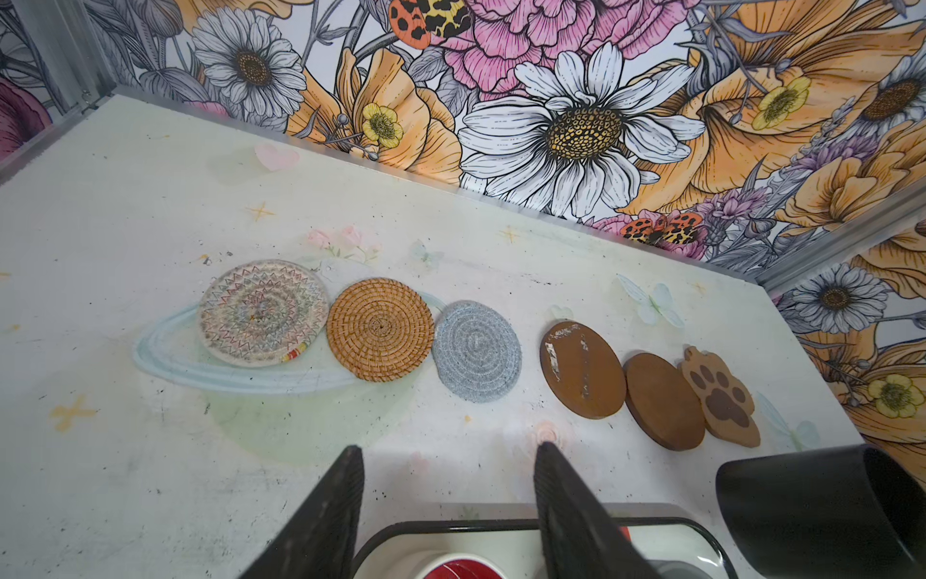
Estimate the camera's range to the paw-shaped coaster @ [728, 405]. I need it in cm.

Roughly 43.4 centimetres.

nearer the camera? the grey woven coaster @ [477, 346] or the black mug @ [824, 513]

The black mug is nearer.

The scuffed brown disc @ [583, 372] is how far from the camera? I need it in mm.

About 378 millimetres from the camera.

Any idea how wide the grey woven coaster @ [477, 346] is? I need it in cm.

About 10.2 centimetres across.

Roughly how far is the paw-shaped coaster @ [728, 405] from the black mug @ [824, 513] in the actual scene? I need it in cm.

Approximately 25.1 centimetres.

